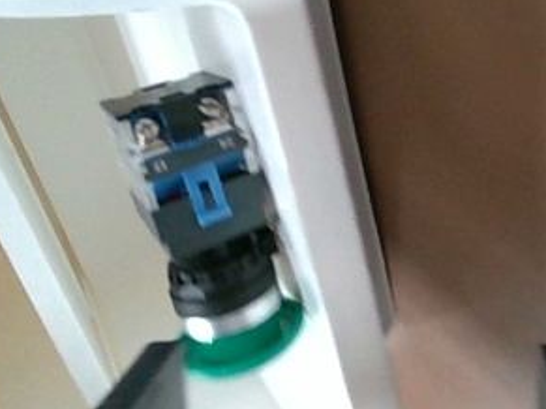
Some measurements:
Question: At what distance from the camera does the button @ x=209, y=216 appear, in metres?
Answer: 0.193 m.

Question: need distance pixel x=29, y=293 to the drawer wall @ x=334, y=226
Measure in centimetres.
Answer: 19.5 cm.

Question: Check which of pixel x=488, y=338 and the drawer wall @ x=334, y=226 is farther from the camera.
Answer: Pixel x=488, y=338.

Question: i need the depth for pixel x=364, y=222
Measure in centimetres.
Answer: 37.5 cm.

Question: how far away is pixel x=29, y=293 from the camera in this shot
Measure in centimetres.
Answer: 32.5 cm.

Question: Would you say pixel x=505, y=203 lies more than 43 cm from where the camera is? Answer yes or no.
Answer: No.

